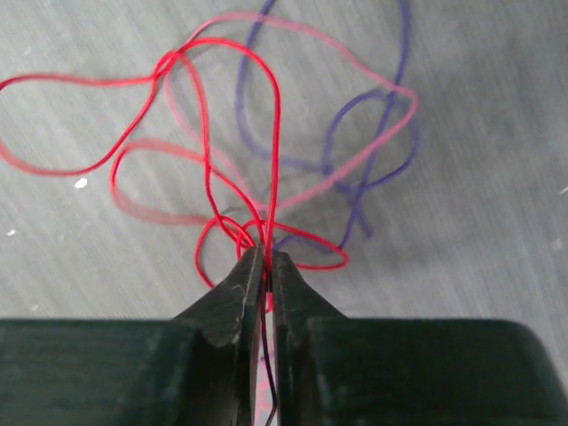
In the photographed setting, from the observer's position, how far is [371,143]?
0.481 feet

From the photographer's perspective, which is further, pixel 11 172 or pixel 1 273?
pixel 1 273

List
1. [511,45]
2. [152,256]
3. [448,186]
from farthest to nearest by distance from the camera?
[152,256] → [448,186] → [511,45]

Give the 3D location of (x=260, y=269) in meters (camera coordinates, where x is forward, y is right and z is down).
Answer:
(0.120, -0.007, 0.018)

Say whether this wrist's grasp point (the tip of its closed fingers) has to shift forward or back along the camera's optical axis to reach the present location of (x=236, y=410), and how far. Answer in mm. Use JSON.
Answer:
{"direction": "back", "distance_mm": 86}

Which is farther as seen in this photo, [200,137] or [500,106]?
[200,137]

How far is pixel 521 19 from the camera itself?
0.12 m

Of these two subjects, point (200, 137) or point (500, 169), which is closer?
point (500, 169)

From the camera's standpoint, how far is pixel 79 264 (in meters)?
0.20

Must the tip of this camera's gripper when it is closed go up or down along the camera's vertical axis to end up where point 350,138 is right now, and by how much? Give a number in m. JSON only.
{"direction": "up", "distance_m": 0.046}

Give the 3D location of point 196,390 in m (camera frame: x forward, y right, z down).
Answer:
(0.039, -0.009, 0.018)

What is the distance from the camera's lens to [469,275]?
6.20 inches

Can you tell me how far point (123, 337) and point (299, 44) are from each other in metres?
0.13

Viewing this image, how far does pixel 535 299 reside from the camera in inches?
6.10

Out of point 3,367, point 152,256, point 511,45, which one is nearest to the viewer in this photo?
point 3,367

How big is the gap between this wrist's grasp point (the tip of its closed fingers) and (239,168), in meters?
0.04

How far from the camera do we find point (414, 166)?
146mm

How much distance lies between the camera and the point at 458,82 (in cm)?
13.3

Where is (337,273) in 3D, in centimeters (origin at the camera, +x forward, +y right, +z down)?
(17.1, 2.4, 2.7)

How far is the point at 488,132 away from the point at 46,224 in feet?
0.69

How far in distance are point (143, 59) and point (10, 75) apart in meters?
0.07

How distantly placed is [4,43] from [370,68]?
0.521 feet

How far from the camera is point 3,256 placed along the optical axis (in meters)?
0.21

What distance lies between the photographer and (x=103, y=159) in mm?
176

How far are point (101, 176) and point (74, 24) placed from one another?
6.5cm

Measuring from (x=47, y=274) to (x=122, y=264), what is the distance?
5.3 centimetres

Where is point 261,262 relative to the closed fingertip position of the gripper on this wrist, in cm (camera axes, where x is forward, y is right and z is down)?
(-2.3, 0.0, -0.1)
